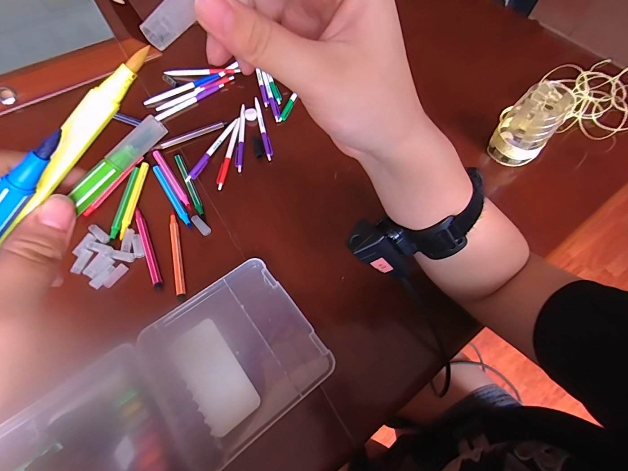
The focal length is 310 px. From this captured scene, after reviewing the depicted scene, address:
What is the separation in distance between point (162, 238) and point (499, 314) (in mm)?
387

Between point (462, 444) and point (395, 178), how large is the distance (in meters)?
0.33

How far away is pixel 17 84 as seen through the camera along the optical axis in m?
0.50

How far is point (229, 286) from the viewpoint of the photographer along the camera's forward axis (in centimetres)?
36.4

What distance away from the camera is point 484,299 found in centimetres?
29.5

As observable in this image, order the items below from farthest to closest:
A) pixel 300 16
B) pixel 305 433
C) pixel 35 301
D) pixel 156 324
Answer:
pixel 305 433
pixel 156 324
pixel 300 16
pixel 35 301

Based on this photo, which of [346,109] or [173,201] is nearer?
[346,109]

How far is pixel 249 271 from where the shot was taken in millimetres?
370

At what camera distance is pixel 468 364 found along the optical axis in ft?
1.68

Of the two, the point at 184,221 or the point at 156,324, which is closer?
the point at 156,324

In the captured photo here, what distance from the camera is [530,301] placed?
0.853ft

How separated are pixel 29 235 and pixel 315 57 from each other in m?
0.13

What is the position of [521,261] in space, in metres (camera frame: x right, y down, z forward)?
(0.184, 0.023, 0.271)

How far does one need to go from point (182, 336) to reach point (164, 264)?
94 millimetres

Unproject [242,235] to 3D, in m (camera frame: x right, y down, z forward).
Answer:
(-0.095, -0.001, 0.405)

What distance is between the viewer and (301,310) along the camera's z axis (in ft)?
1.11

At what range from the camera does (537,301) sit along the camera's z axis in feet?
0.84

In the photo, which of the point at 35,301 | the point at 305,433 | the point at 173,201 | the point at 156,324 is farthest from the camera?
the point at 305,433

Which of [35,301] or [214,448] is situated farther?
[214,448]

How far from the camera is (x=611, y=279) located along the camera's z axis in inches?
41.52

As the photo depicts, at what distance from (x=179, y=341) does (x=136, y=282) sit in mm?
96

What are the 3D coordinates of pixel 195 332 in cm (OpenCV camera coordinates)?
(-13.0, 10.6, 34.0)

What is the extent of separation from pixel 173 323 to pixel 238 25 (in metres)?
0.31
